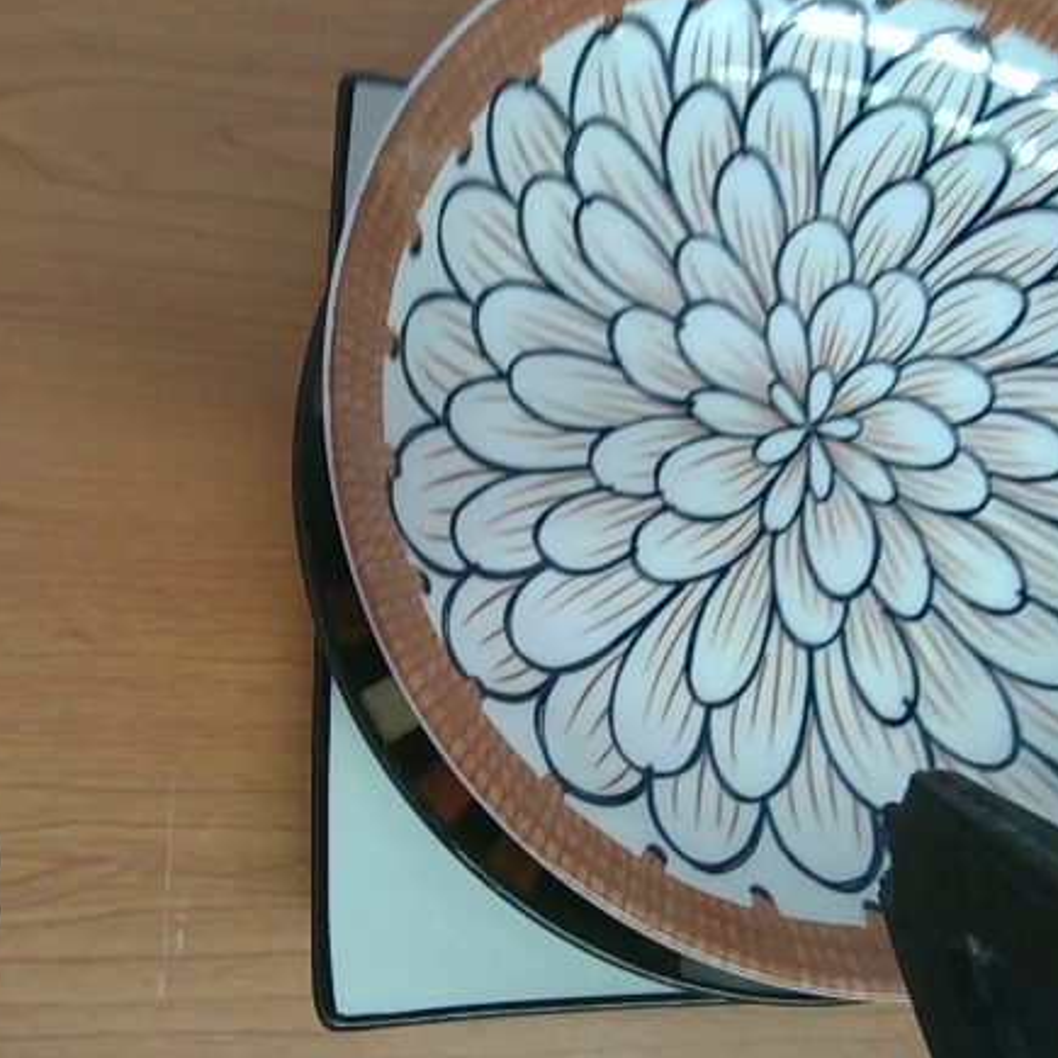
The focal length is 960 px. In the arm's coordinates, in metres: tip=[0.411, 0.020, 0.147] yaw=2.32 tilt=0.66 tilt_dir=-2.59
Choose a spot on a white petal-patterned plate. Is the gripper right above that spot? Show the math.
White petal-patterned plate: at (794, 421)
Going straight down, the gripper lands at: (357, 755)
Gap right in the picture ≈ 0.088 m
Gap up in the picture ≈ 0.068 m
Picture right, in the arm's axes = (cos(yaw), sin(yaw)) = (cos(2.32), sin(2.32)) = (-0.681, 0.732)
Picture up, in the arm's axes = (-sin(yaw), cos(yaw)) = (-0.732, -0.681)
Move = gap right × picture right + gap up × picture up = 0.088 × (-0.681, 0.732) + 0.068 × (-0.732, -0.681) = (-0.110, 0.018) m
Target = tip + move = (0.411, 0.020) + (-0.110, 0.018) = (0.301, 0.038) m
Distance to move = √((-0.110)² + 0.018²) = 0.111 m
Lined up (within 0.02 m)? 0.111 ≥ 0.02, so no
